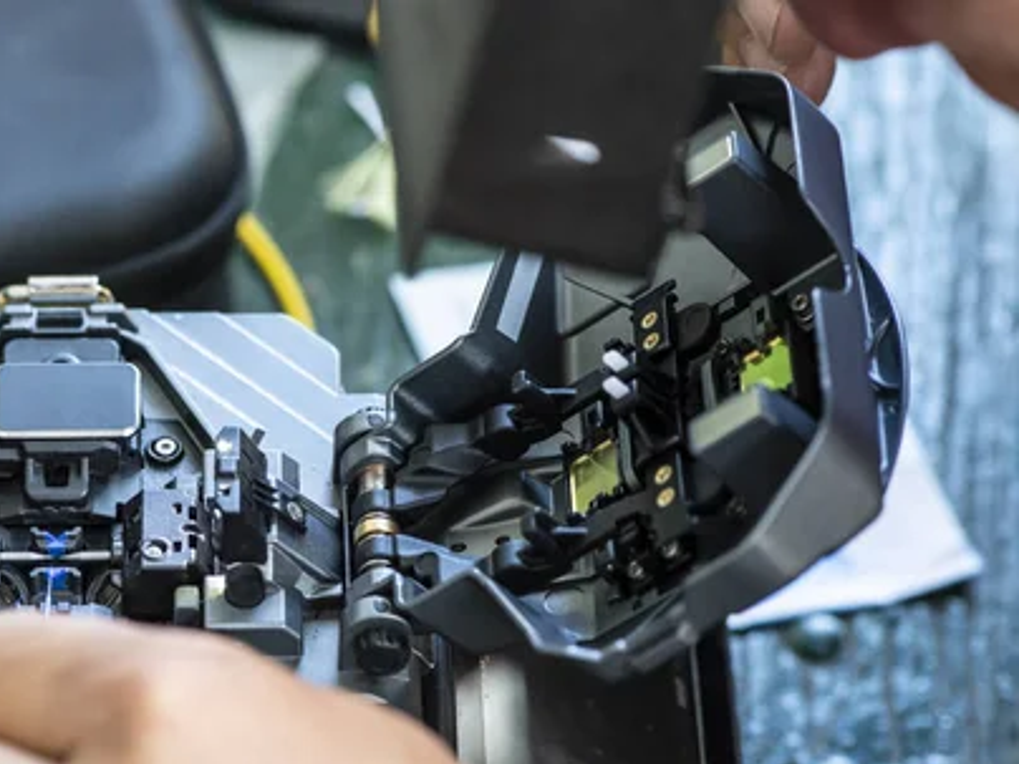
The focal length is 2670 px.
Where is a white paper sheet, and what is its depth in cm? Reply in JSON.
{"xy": [838, 578], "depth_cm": 61.4}
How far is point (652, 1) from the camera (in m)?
0.374
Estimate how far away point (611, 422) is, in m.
0.479
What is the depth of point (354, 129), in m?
0.680
